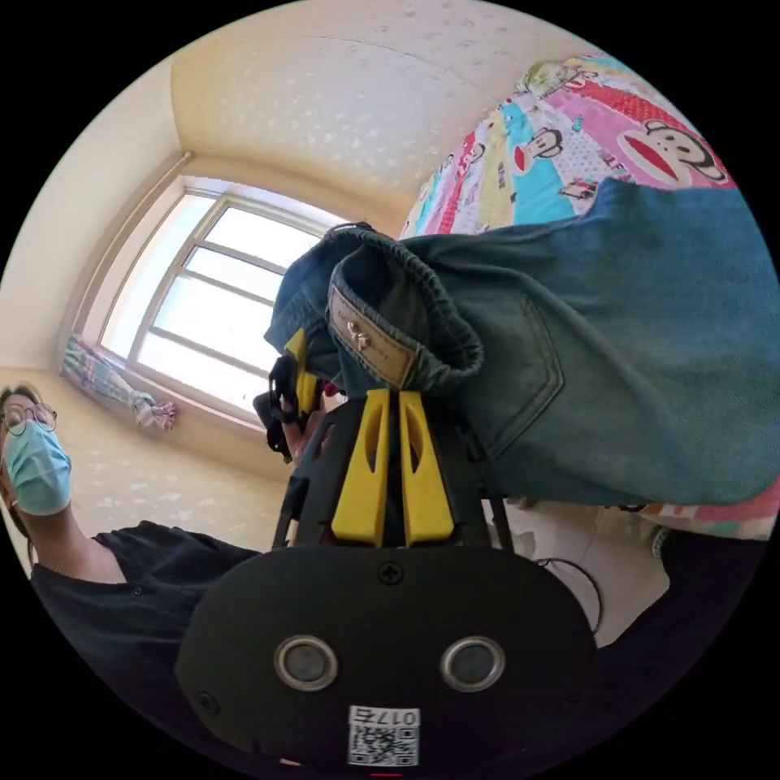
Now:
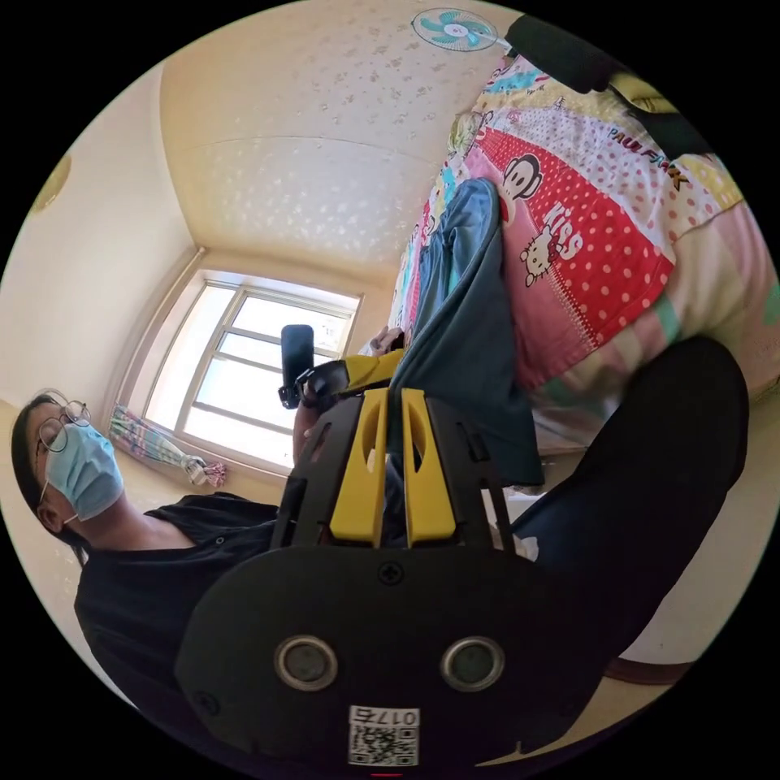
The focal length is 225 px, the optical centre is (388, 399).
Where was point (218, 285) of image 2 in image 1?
[198, 193]
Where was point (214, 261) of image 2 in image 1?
[199, 167]
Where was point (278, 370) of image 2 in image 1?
[251, 296]
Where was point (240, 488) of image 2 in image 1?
[190, 433]
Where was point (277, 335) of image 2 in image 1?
[255, 254]
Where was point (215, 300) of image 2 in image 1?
[191, 210]
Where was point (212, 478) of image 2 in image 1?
[160, 419]
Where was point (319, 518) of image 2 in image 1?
on the gripper
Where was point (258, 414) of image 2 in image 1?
[220, 346]
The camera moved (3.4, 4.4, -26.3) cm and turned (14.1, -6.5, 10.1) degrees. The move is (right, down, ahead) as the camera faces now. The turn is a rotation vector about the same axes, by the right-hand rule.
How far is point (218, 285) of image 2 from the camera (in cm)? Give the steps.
In image 1: (198, 193)
Lens distortion: too large to triangulate
Depth ≈ 200.6 cm
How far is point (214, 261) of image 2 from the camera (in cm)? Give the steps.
In image 1: (199, 167)
Lens distortion: too large to triangulate
Depth ≈ 180.5 cm
